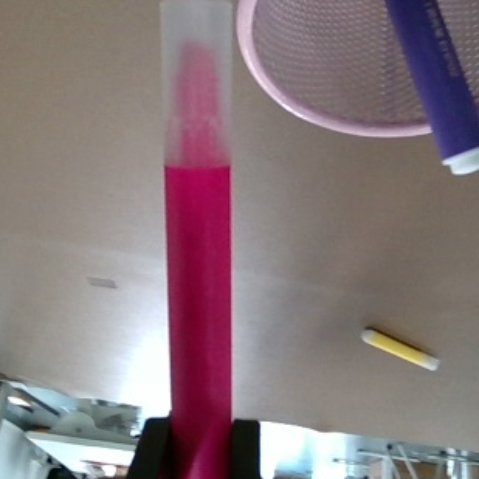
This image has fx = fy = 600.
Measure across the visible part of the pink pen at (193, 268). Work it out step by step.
Actual size ~ 1.4 cm
Edge pixels: (168, 268), (230, 268)
Size in pixels = 230 - 168 = 62 px
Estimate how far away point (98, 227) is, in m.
0.518
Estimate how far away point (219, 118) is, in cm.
12.7
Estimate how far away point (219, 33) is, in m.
0.125
